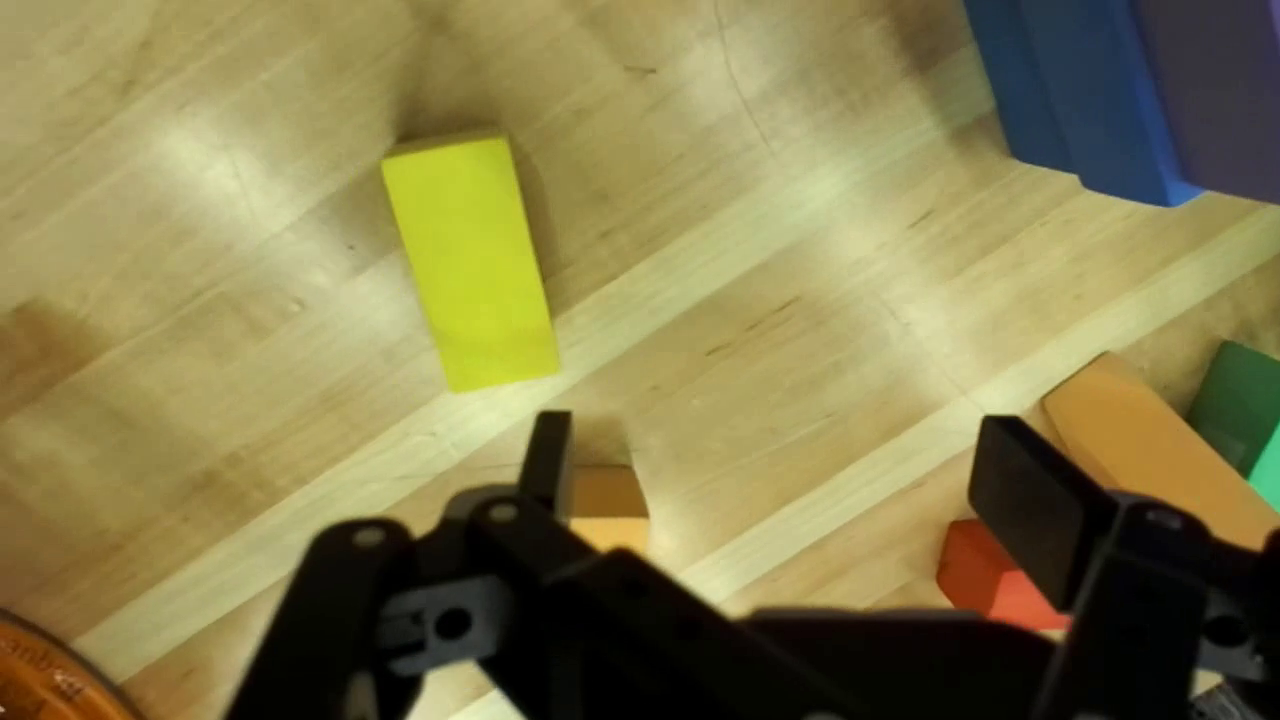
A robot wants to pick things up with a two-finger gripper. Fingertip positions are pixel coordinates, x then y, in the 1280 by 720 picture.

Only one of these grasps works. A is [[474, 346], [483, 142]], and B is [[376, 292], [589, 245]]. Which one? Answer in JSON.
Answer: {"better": "B", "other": "too_narrow"}

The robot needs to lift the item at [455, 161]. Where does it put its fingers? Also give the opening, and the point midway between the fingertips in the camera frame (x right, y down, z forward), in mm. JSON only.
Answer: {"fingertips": [[390, 267], [565, 233]], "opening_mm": 59, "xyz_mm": [-54, -37, 246]}

